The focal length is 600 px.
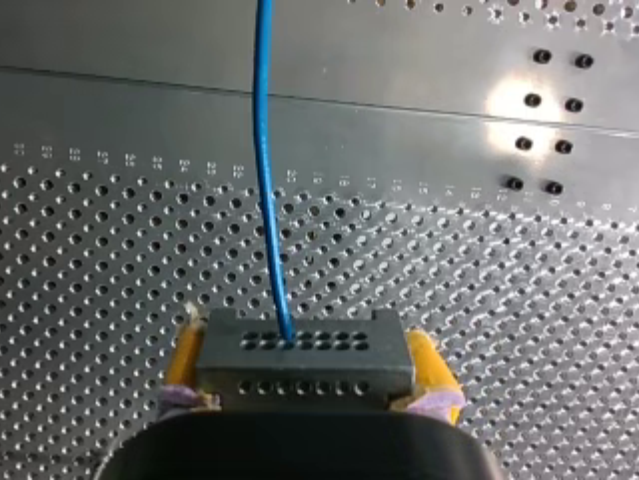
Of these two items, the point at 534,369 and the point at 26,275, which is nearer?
the point at 26,275

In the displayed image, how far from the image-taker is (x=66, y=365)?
488 millimetres

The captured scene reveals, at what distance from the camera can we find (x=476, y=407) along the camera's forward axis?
0.51 meters

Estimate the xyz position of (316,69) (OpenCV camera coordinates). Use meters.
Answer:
(-0.002, -0.120, 0.429)

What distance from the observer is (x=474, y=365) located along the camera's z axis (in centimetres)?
50.0

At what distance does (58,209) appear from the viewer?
44.8 centimetres

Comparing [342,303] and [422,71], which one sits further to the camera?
[342,303]

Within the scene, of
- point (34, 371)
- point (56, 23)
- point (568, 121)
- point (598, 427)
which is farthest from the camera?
point (598, 427)

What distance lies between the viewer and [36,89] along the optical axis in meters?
0.42

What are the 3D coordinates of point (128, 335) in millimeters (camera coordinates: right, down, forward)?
(-155, 77, 484)

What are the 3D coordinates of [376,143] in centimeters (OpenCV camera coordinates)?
(4.2, -7.1, 44.5)

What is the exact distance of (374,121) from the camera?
440 millimetres

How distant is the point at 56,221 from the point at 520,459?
0.43m

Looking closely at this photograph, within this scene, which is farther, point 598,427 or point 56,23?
point 598,427

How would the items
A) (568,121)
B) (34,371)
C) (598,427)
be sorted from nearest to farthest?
(568,121) < (34,371) < (598,427)

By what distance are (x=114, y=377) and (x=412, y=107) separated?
31.9 cm

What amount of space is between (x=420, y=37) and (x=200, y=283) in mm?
243

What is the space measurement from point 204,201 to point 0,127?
0.504ft

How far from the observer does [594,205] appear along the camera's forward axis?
46.5cm

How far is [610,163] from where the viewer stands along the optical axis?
457 mm

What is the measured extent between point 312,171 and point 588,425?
322mm

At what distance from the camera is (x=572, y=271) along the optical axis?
18.90 inches

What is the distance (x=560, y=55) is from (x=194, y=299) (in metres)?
0.32
